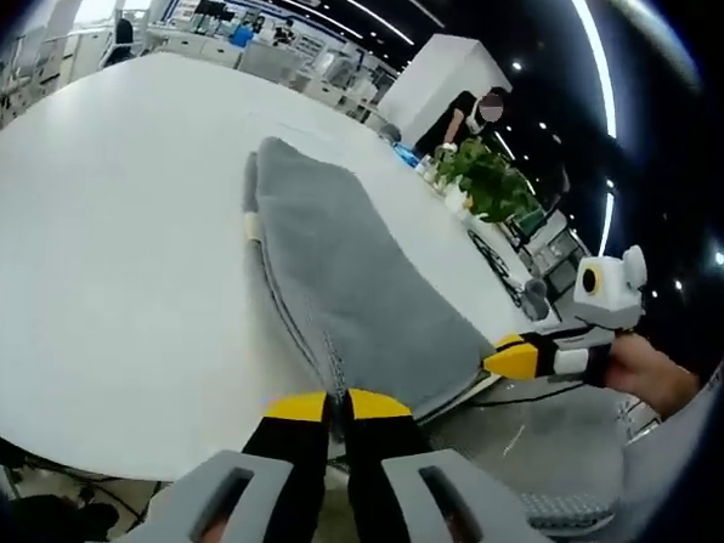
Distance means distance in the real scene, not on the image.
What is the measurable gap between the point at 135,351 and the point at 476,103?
205.7 centimetres

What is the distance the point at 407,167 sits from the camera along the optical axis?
0.958 metres

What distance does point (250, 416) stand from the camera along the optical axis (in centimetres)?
12.1

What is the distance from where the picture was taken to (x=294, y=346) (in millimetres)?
171

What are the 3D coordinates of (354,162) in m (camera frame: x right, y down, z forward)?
(-0.016, -0.252, 0.555)

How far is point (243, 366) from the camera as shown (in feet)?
0.457

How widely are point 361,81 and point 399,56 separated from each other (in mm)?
3294

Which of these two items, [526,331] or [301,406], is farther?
[526,331]

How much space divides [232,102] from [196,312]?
0.514 metres

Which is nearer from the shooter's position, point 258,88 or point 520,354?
point 520,354

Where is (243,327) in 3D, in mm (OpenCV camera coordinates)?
(-79, 38, 157)

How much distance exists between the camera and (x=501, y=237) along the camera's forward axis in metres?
1.524

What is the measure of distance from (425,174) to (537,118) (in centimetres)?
425.0

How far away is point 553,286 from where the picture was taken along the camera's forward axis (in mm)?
4674

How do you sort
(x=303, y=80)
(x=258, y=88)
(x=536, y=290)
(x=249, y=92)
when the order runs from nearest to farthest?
(x=249, y=92) → (x=258, y=88) → (x=536, y=290) → (x=303, y=80)

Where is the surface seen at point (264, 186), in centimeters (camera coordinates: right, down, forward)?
(-10.1, -8.9, 24.4)

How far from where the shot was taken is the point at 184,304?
0.137 m

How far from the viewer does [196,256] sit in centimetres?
16.4

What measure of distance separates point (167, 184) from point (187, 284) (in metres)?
0.122

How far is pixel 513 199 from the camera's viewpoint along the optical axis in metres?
0.765

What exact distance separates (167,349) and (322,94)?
2912 mm

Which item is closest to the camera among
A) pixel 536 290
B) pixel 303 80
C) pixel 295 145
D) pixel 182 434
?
pixel 182 434

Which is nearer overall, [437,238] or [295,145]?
[295,145]
